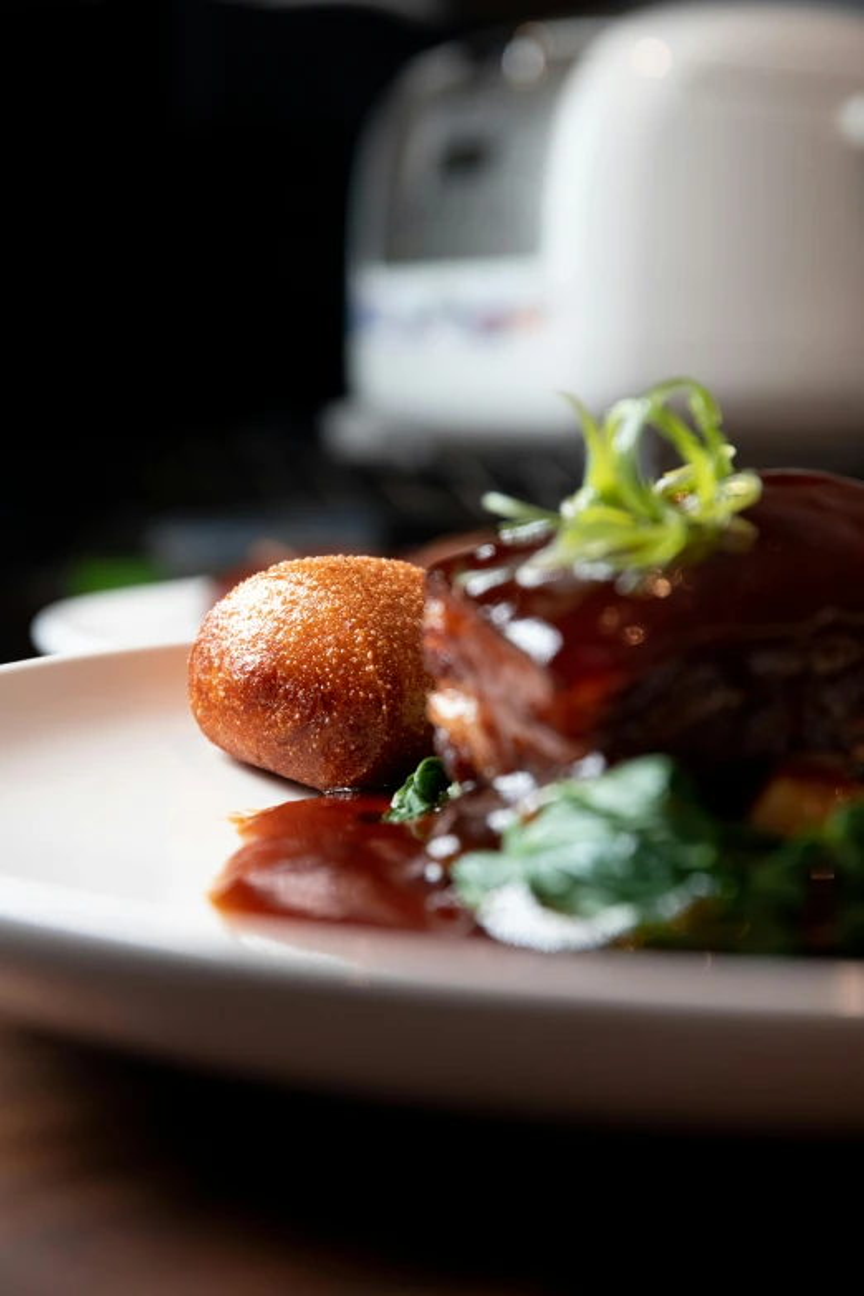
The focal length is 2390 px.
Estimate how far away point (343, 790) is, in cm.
50.8
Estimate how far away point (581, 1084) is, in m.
0.328
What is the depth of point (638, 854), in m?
0.370
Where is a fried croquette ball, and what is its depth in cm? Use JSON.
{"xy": [318, 671], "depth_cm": 51.2}
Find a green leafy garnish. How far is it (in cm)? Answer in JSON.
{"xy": [634, 500], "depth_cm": 41.9}
